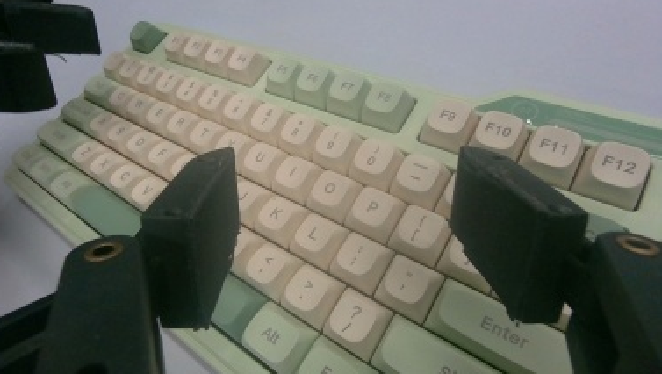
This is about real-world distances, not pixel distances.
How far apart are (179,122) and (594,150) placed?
17.9cm

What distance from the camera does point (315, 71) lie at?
179 millimetres

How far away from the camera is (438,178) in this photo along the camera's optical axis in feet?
0.46

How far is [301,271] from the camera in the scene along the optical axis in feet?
0.45

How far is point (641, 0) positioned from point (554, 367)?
0.21 m

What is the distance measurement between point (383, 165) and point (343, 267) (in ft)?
0.14

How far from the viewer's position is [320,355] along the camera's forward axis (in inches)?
4.75

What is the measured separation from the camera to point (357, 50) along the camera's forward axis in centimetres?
24.4

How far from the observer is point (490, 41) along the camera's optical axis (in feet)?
0.72

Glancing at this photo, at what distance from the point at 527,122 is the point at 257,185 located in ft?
0.36

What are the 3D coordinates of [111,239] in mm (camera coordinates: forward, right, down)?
(71, -42, 10)

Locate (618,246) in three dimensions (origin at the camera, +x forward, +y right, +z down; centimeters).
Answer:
(6.6, 4.9, 1.0)

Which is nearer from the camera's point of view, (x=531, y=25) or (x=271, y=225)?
(x=271, y=225)

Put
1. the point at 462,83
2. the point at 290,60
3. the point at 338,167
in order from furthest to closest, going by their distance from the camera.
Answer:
1. the point at 462,83
2. the point at 290,60
3. the point at 338,167

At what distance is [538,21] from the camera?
8.71 inches

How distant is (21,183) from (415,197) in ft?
0.71

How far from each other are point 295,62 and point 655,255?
0.518 feet

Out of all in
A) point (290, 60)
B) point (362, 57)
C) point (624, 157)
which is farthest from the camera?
point (362, 57)

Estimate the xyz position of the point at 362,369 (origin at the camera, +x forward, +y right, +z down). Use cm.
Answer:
(11.7, 0.9, 5.5)

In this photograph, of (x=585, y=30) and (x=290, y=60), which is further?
(x=585, y=30)

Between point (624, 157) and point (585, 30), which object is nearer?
point (624, 157)

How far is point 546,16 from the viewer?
0.22 metres

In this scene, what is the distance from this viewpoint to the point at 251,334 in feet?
0.42
